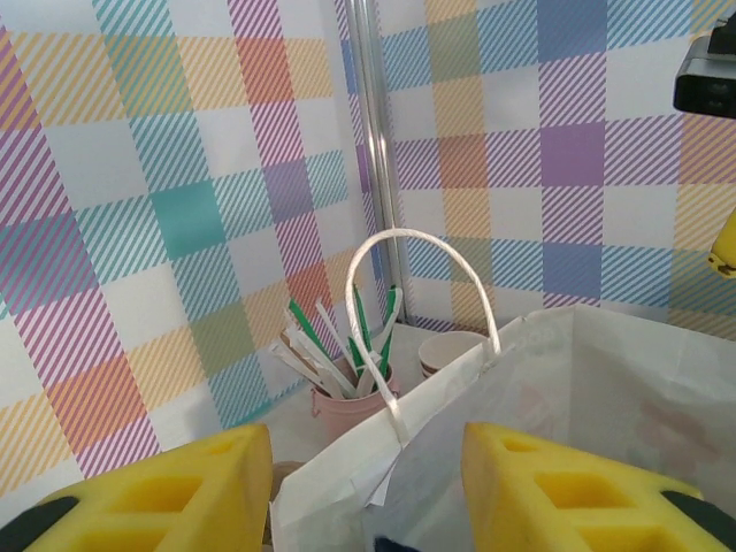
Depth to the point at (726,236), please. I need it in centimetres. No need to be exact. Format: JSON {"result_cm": 21}
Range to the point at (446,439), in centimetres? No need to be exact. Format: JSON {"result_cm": 22}
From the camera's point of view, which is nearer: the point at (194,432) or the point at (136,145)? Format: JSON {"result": "point at (136,145)"}
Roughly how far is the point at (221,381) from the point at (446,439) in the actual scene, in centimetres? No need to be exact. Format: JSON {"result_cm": 50}
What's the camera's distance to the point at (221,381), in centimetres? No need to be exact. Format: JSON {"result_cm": 65}
